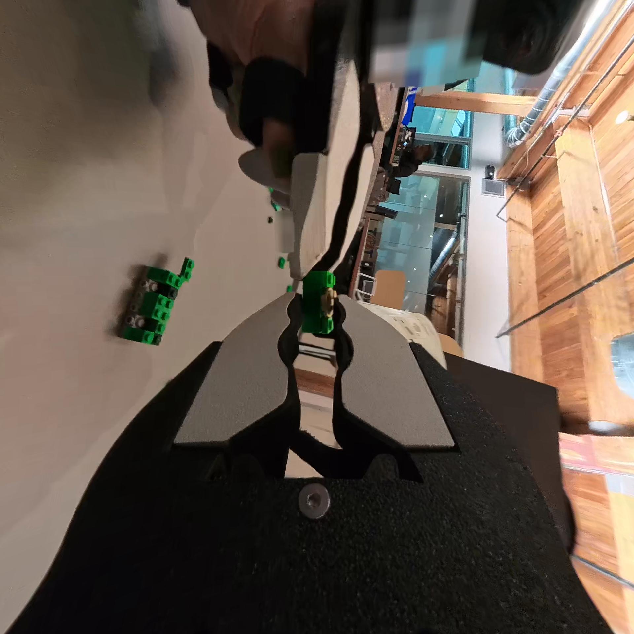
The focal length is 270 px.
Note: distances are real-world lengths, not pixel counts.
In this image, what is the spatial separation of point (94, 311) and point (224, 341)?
0.10m

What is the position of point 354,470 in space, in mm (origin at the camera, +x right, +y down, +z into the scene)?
(13, 52, 90)

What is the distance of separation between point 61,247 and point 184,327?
4.32 inches

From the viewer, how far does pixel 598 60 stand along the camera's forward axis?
3378 millimetres

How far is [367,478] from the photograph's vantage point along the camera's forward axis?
5.7 centimetres

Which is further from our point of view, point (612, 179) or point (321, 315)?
point (612, 179)

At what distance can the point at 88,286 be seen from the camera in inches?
5.53

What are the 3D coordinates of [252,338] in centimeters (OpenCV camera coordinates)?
(-2.3, 0.8, 9.5)

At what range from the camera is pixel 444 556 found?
4.3 centimetres

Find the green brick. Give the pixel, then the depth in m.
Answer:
(314, 308), 0.138 m

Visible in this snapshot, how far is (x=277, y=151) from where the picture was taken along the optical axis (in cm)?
12.2

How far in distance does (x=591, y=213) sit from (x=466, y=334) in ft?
6.56

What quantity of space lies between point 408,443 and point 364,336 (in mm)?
42

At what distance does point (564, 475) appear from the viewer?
3019 mm

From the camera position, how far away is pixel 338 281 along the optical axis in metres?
2.07

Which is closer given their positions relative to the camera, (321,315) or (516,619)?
(516,619)

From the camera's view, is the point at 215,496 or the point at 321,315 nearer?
the point at 215,496

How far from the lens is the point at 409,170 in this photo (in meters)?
3.31
